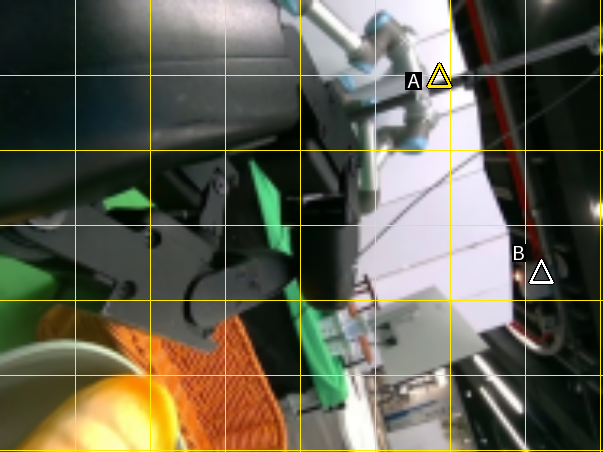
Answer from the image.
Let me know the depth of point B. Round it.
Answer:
160 in
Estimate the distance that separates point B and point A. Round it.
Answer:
124 in
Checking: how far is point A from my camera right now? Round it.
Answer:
76 in
